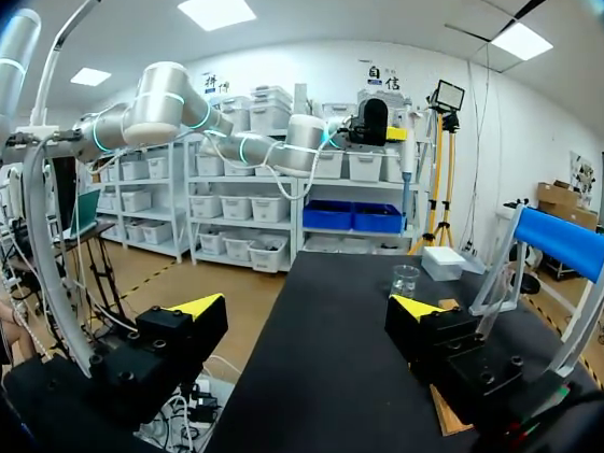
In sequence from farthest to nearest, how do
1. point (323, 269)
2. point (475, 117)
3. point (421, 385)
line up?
point (475, 117), point (323, 269), point (421, 385)

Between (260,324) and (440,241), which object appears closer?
(260,324)

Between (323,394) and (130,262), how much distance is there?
2.880 m

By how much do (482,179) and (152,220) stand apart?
14.189 ft

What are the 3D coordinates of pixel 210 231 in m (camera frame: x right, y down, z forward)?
(-1.068, 0.068, 2.507)

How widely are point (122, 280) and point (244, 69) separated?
2.774m

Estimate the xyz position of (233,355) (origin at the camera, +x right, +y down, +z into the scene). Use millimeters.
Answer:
(-417, 780, 1166)

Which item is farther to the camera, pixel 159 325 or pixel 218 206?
pixel 218 206

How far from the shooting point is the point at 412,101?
1.990 meters

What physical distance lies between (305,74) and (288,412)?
8.910 feet

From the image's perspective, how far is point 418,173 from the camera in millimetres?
2052

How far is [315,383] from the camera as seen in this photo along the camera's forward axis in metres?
0.288

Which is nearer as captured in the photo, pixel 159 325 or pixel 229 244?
pixel 159 325

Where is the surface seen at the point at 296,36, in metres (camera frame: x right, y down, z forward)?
(-0.080, -2.178, 1.928)

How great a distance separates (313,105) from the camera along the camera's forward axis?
7.229 feet

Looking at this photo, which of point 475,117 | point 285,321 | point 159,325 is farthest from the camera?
point 475,117

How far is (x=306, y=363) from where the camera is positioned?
333 mm

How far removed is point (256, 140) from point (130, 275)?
7.436 ft

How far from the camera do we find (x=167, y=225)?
8.575 ft

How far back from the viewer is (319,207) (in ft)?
7.309

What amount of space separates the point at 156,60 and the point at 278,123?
2.262 meters

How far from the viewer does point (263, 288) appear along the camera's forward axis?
193.5cm

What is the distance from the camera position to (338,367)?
1.051ft
